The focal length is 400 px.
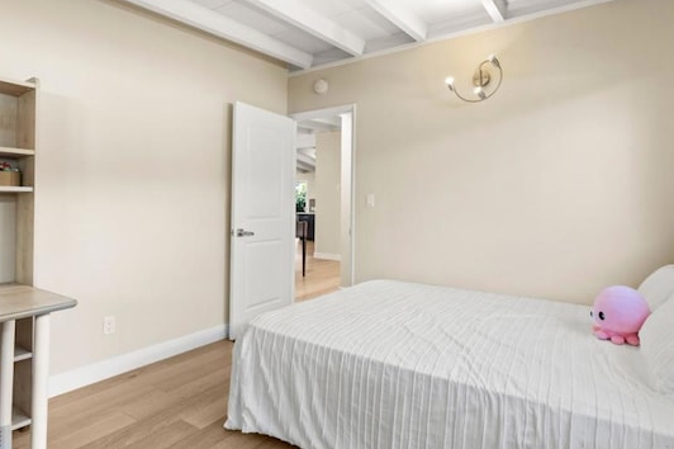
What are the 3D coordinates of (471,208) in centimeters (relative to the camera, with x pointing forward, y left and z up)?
(308, -104, 12)

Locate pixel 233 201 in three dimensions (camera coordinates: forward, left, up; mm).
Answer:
(3400, 868, 200)

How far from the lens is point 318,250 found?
844cm

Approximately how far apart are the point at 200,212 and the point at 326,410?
2091 mm

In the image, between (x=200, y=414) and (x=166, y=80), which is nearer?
(x=200, y=414)

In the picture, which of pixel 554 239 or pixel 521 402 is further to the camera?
pixel 554 239

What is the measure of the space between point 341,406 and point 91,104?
2.38 metres

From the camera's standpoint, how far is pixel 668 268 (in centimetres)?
210

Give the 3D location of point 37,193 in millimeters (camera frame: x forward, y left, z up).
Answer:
(2387, 1757, 184)

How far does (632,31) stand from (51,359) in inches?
162

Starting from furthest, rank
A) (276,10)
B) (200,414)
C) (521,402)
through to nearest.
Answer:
(276,10) → (200,414) → (521,402)

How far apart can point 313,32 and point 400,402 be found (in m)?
2.64

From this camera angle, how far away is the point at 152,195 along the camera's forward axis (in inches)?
117

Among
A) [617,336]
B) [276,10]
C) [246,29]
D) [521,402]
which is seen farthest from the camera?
[246,29]

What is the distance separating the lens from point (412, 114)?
10.9 ft

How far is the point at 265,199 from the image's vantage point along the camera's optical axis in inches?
146

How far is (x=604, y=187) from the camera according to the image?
2580mm

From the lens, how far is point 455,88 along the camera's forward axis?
3125 millimetres

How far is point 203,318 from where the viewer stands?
338 centimetres

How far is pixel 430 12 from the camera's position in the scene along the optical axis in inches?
118

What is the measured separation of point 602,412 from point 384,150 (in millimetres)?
2586

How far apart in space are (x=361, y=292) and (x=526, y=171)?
146 centimetres

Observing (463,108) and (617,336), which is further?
(463,108)
